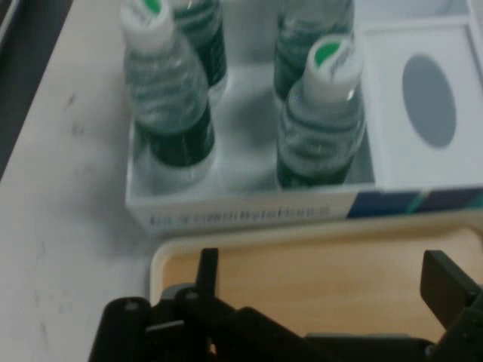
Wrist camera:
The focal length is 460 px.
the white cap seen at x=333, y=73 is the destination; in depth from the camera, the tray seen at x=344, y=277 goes closer
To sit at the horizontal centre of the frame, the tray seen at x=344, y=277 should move left.
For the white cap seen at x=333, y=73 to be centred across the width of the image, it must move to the left.
